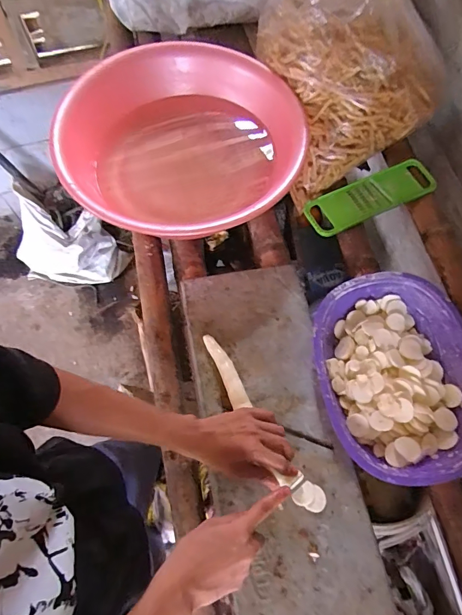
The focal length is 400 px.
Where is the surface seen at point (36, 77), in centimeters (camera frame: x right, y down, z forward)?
(-63.2, -73.2, 133.2)

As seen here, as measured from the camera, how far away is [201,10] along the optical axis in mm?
903

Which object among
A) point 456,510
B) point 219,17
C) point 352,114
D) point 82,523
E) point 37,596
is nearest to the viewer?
point 37,596

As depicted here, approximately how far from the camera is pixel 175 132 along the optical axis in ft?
2.686

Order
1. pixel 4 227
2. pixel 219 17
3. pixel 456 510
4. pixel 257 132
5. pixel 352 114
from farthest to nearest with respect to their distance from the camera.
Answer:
pixel 4 227, pixel 219 17, pixel 257 132, pixel 352 114, pixel 456 510

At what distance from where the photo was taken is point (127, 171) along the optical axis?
0.783m

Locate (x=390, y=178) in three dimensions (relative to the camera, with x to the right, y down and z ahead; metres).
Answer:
(0.303, -0.242, 0.810)

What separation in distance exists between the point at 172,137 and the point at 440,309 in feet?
1.916

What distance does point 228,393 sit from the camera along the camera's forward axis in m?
0.585

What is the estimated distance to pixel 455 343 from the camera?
600 millimetres

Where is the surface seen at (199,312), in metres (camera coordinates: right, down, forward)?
(-0.054, 0.013, 0.662)

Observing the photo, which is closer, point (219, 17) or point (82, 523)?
point (82, 523)

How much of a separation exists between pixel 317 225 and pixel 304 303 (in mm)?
167

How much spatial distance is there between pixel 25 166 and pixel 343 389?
1483 millimetres

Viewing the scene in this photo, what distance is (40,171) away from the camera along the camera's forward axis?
5.031ft

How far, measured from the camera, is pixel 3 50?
1.262m

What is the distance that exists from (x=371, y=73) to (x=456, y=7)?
0.250 m

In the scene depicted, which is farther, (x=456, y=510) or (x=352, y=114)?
(x=352, y=114)

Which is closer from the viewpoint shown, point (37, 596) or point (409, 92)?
point (37, 596)

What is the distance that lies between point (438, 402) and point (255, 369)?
27.5cm

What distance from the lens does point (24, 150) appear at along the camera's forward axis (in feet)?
4.913

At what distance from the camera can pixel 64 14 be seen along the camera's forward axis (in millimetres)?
1244

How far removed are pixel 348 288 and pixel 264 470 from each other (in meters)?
0.311
